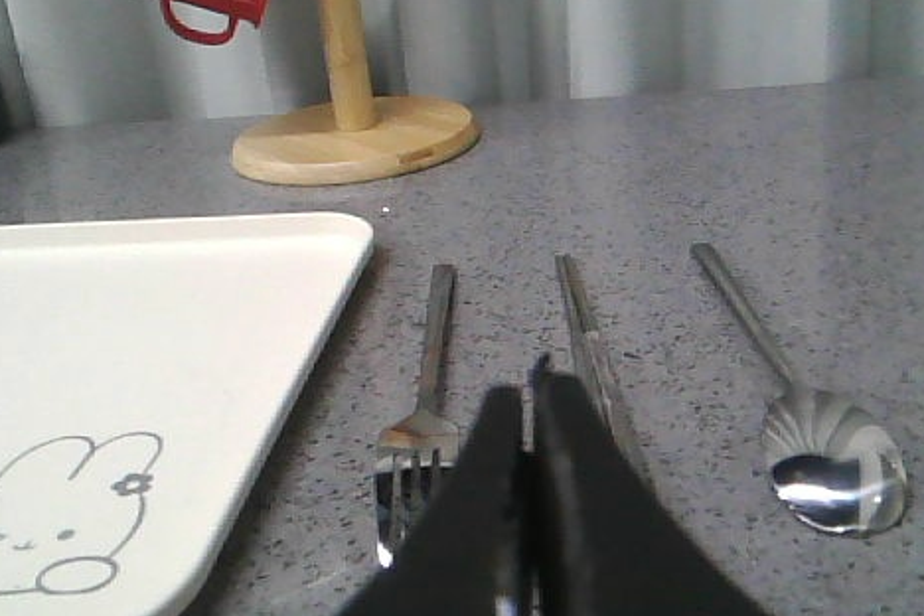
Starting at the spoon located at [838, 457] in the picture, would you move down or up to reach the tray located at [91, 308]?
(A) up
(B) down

A

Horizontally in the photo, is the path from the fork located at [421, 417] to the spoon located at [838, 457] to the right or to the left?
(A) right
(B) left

A

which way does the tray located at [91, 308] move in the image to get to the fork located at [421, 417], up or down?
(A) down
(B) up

A

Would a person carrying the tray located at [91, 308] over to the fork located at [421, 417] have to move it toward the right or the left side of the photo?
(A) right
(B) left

A

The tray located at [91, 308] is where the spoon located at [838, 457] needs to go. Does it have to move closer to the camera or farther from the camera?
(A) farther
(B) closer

A

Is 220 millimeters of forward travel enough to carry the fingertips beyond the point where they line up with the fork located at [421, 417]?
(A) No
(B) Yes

B

